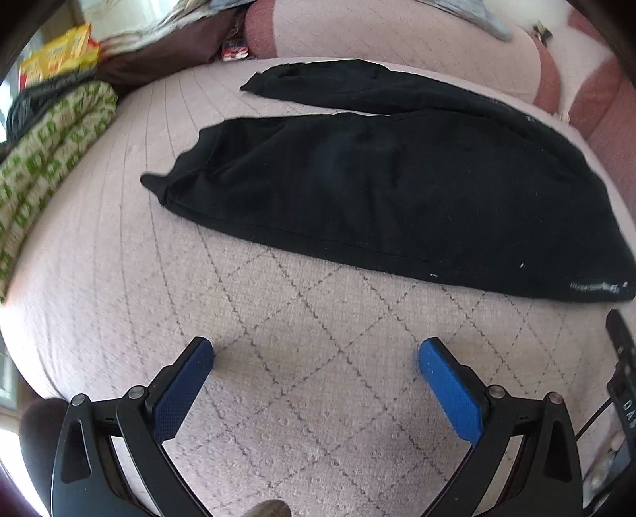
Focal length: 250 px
> What depth would a depth sensor at the camera report for the spot at [365, 447]?
8.6 centimeters.
> Looking at this photo, what's the depth of the pink quilted sofa seat @ [302, 382]?
10.2 centimeters.
> Which of the two, the spot at [401, 461] or the spot at [311, 158], is further from the camera?
The spot at [311, 158].
> Between the spot at [241, 385] and the spot at [421, 173], which is further from where the shot was taken?
The spot at [421, 173].
